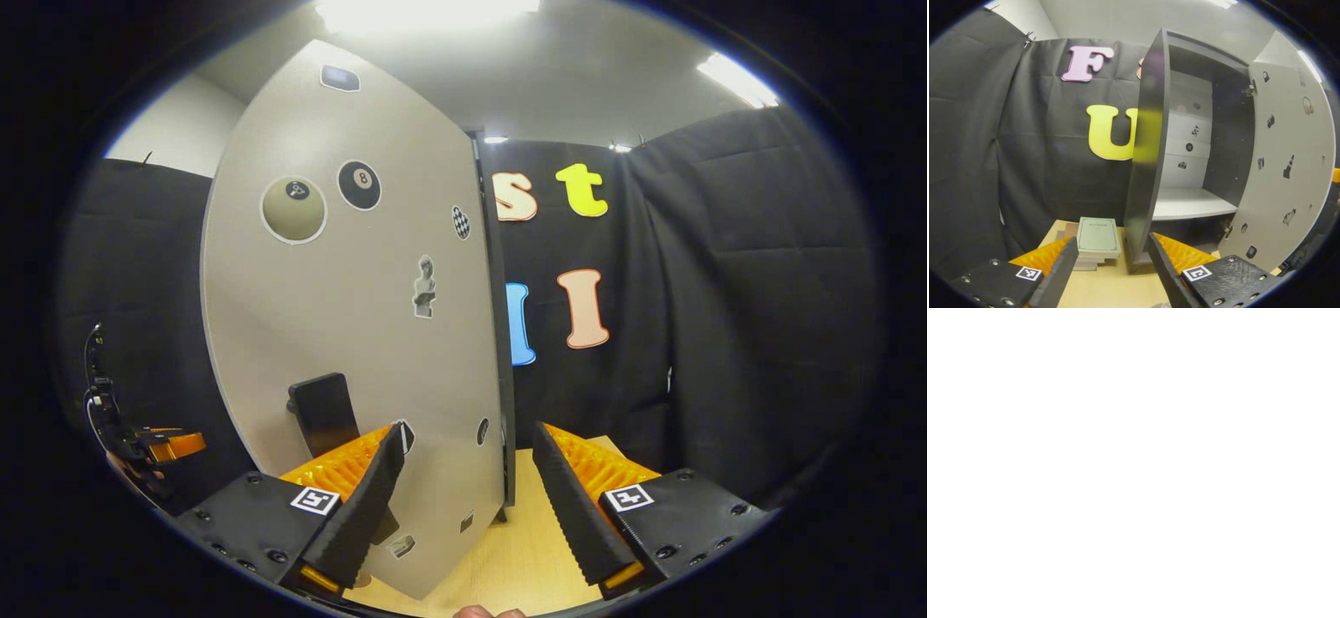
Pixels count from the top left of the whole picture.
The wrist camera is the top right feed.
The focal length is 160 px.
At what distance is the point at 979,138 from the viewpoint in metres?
0.502

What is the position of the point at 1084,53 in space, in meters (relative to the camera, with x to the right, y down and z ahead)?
(-0.296, -0.767, 0.804)

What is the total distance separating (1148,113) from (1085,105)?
0.479m

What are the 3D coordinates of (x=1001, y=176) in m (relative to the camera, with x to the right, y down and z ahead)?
(-0.816, 0.154, 0.703)

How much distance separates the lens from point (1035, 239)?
787 mm

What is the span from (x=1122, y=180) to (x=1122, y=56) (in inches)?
35.11

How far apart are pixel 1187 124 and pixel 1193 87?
23.5cm

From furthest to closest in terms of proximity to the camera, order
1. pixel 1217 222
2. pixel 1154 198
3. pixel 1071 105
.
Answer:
pixel 1071 105
pixel 1217 222
pixel 1154 198

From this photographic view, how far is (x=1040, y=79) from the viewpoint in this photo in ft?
2.429

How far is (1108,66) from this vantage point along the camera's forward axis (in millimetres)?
837

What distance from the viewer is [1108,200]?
86.7 centimetres

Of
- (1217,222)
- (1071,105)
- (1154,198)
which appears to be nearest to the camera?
(1154,198)

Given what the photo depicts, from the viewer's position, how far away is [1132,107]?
34.28 inches

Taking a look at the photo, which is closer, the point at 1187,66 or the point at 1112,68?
the point at 1187,66

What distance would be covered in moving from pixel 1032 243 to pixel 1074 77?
4.408 feet

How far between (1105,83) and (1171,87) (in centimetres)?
38.8

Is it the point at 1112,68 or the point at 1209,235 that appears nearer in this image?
the point at 1209,235

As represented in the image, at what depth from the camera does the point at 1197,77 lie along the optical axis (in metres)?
0.726

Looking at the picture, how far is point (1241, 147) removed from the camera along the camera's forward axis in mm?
533

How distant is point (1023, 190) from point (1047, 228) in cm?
32.7

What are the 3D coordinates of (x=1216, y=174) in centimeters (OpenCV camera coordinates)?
(39.7, 10.7, 68.0)

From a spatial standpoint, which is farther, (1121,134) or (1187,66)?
(1121,134)

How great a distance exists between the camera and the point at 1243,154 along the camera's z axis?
51.4cm
